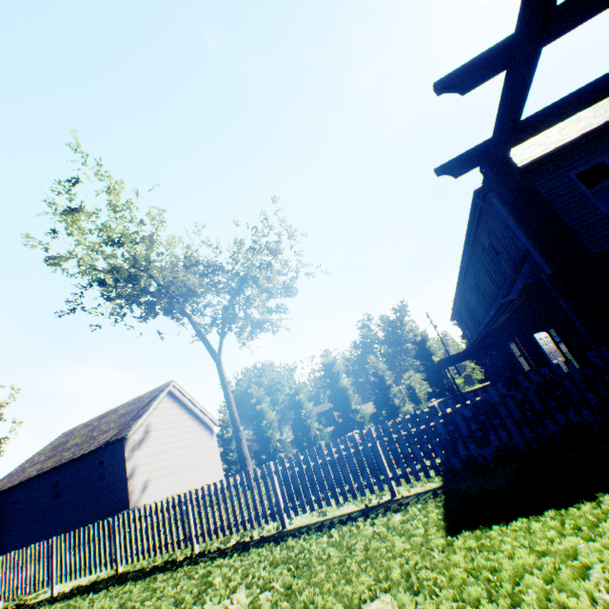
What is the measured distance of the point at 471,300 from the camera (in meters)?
18.8

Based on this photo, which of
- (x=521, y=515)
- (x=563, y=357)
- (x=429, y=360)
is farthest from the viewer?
(x=429, y=360)

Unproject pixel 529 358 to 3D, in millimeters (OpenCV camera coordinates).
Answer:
(10162, 2428, 13750)

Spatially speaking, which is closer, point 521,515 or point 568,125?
point 521,515

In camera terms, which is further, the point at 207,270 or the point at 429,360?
the point at 429,360

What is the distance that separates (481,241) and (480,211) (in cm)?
197

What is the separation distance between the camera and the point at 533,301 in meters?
10.6

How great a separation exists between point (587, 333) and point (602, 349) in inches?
134

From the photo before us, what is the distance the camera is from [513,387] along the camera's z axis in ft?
19.7

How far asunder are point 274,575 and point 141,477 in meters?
23.0

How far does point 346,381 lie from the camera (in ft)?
119

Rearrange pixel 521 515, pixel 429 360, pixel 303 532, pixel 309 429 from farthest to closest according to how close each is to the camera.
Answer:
pixel 309 429 → pixel 429 360 → pixel 303 532 → pixel 521 515

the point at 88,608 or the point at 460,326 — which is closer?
the point at 88,608

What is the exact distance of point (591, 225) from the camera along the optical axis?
880 cm

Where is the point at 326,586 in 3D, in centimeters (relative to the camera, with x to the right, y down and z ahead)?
(26, 328, 354)

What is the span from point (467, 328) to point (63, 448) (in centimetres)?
3647

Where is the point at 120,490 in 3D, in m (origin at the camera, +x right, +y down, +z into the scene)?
(-13.01, 13.14, 21.52)

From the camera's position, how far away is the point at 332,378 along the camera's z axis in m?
36.9

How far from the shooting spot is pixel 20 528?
2436cm

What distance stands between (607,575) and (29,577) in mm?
14474

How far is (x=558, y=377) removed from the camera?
5.80m

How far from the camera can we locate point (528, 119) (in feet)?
7.73

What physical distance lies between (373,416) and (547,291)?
1914 inches
